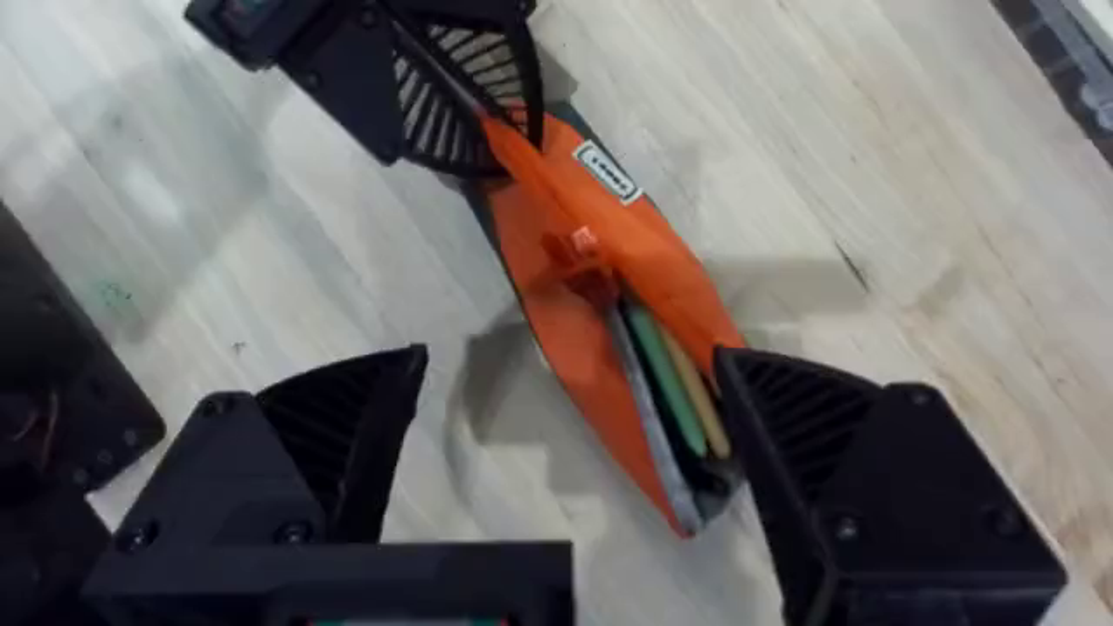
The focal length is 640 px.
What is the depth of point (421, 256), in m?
0.37
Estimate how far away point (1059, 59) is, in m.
0.33
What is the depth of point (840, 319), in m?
0.35
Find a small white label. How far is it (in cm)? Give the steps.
Pixel: (588, 153)
Endpoints: (580, 146), (636, 201)
Size in pixels = √((636 - 580)² + (201 - 146)²) = 78 px
True size ≈ 3.8 cm
Depth = focal length · true size / size in pixels = 640 · 3.8 / 78 = 31.2 cm
